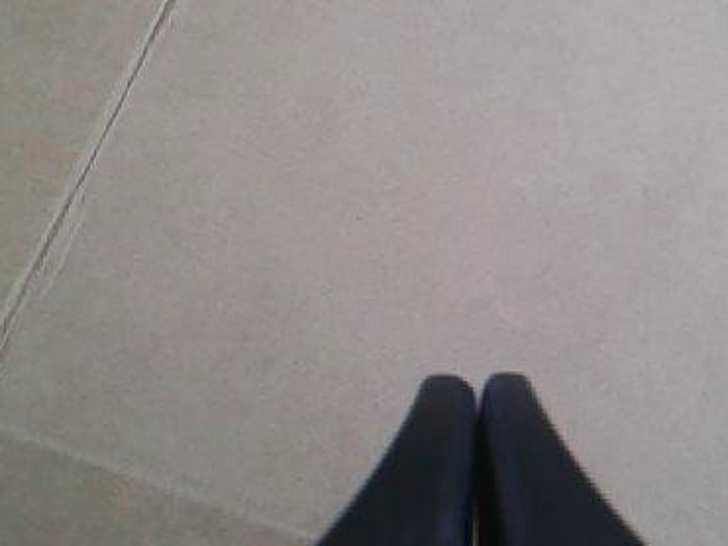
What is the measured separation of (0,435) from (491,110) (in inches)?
6.68

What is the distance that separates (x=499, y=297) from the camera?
29.1cm

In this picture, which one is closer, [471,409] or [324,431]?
[471,409]

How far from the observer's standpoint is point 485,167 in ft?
0.983

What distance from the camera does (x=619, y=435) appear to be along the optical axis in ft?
0.925

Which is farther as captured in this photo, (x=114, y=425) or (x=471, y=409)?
(x=114, y=425)

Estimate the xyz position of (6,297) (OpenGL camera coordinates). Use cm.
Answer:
(-10.1, -0.6, -29.3)

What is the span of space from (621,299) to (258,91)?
0.426ft

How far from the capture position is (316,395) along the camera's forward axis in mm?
286

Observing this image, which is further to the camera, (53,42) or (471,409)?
(53,42)

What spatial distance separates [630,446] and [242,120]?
6.02 inches

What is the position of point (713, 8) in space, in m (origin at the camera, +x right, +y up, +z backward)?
(0.117, 0.088, -0.311)

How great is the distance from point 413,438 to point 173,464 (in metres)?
0.193

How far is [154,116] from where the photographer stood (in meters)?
0.304

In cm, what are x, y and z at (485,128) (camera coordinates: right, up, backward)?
(3.8, 4.6, -30.3)

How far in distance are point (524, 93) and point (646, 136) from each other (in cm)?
4.1

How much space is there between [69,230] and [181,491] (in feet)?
0.272

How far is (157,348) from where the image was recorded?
0.949 ft

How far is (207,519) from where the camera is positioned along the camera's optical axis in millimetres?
279

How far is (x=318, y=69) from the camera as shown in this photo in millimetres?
307

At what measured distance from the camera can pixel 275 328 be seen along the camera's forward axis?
29.0 cm
